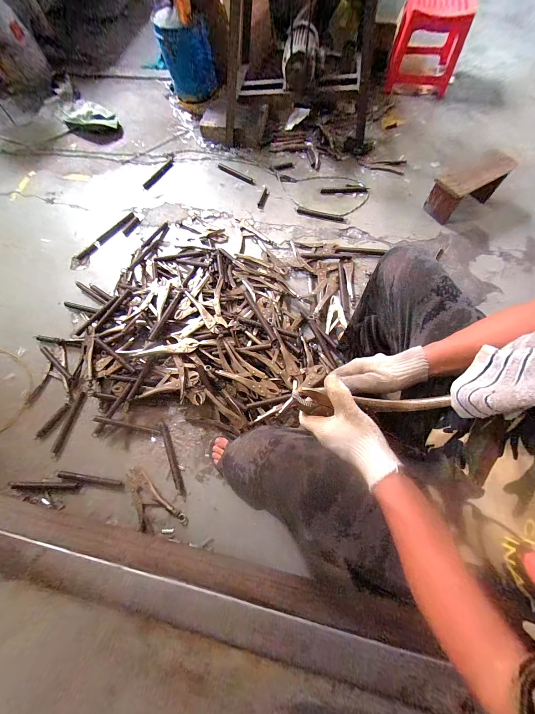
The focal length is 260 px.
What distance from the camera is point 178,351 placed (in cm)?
81.8

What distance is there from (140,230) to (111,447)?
35.24 inches

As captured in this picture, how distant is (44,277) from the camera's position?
1.080 meters

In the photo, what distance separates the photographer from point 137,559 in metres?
0.531

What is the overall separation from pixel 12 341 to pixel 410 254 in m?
1.303

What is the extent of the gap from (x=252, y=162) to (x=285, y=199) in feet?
0.983

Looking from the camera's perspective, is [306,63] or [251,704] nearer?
[251,704]

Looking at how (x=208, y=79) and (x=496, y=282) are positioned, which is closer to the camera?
(x=496, y=282)

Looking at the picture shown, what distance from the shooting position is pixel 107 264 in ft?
3.582

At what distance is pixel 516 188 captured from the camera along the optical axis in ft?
3.600

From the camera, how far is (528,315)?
34.4 centimetres

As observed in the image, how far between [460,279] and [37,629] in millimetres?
1402

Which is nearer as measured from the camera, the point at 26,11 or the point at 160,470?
the point at 160,470

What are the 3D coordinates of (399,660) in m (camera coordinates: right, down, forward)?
(0.219, 0.502, 0.429)

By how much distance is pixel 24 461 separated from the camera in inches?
32.03

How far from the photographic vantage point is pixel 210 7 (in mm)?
1151

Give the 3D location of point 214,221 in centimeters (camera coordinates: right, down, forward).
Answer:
(-23.2, -59.4, 113.6)

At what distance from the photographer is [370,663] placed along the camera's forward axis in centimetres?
42.9

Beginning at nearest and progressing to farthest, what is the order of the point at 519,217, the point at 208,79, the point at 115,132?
the point at 519,217, the point at 208,79, the point at 115,132

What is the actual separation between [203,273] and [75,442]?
0.717m

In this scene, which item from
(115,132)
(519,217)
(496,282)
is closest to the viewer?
(496,282)

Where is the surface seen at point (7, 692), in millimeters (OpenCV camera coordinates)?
(-297, 383, 296)

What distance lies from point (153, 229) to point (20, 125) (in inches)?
46.55
